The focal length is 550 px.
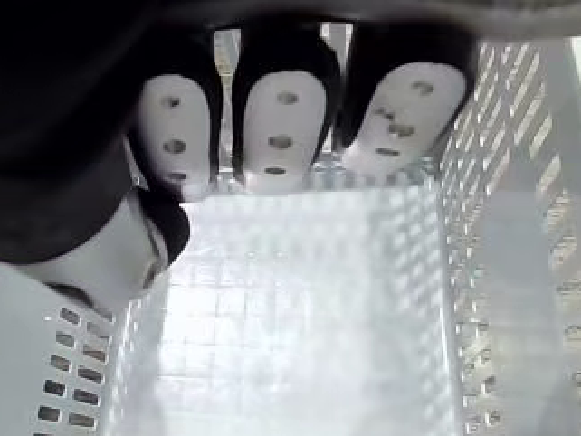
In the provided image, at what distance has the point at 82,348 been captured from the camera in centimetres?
30.9

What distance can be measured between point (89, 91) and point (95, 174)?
14mm

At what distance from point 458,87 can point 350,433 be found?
0.285 metres

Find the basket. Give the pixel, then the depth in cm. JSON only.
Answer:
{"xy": [511, 301], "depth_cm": 24.4}

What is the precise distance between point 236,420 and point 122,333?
0.092m

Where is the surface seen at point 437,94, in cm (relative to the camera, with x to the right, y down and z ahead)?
(2.1, -1.8, 8.8)

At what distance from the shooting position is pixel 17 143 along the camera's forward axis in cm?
5.7

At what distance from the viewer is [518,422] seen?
0.772ft

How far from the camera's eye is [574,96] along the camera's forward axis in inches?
7.14

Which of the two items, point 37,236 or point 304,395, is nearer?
point 37,236

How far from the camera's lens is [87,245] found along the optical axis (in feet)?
0.269

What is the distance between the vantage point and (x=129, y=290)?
0.343ft

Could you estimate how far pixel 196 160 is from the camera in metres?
0.097

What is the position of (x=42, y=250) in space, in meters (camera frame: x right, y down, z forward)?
(-0.037, 0.005, 0.077)

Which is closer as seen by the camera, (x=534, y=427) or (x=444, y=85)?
(x=444, y=85)

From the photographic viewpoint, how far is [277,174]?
0.352 ft
